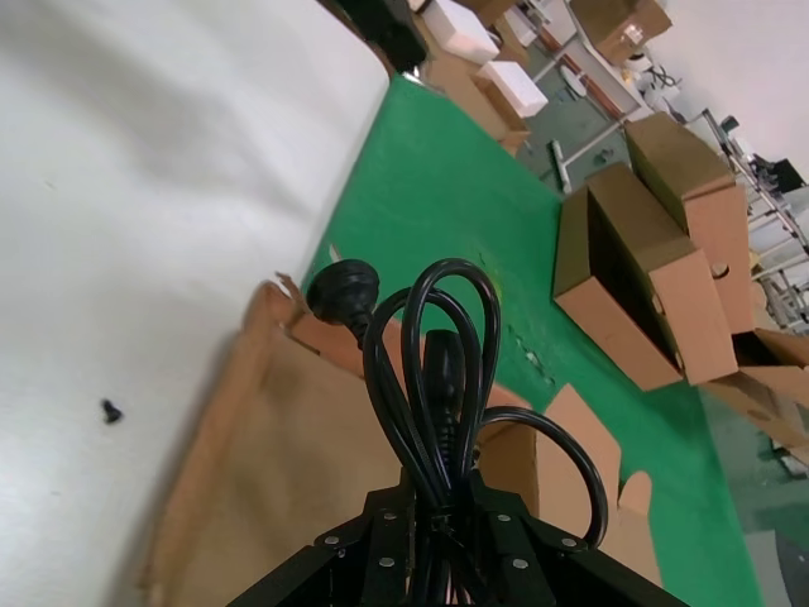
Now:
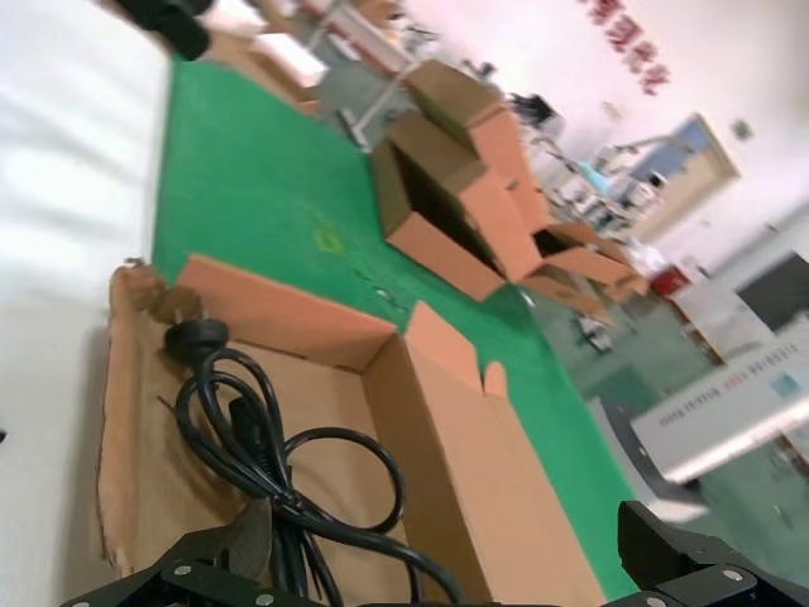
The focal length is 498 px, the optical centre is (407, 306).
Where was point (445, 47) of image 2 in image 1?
[685, 93]
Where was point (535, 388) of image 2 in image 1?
[686, 517]
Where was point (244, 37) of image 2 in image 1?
[476, 61]
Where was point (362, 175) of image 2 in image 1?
[548, 222]
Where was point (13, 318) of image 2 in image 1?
[169, 304]
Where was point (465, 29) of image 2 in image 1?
[714, 78]
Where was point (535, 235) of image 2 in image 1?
[737, 338]
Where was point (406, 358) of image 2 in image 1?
[531, 448]
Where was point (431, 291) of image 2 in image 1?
[589, 367]
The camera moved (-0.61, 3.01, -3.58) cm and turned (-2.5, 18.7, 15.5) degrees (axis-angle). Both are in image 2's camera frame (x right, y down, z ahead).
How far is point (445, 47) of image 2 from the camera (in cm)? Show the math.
Same point in image 1: (685, 93)
Lens distortion: small
With the camera's turn undone = (685, 93) rotated by (2.5, -18.7, -15.5) degrees = (442, 48)
Shift in x = 442 - 445 = -3 px, too small to triangulate
Depth by eye ≈ 444.6 cm
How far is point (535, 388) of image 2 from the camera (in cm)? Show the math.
Same point in image 1: (686, 517)
Lens distortion: small
With the camera's turn undone = (686, 517) rotated by (2.5, -18.7, -15.5) degrees = (535, 417)
Shift in y = 417 - 388 = 29 px
Pixels from centre = 417 - 306 = 111 px
Depth = (focal length · move down - pixels from centre · move ahead) / shift = (498 · 3.01 - 111 · (-3.58)) / 29 = (1498.98 - (-397.38)) / 29 = 1896.36 / 29 = 65.4 cm
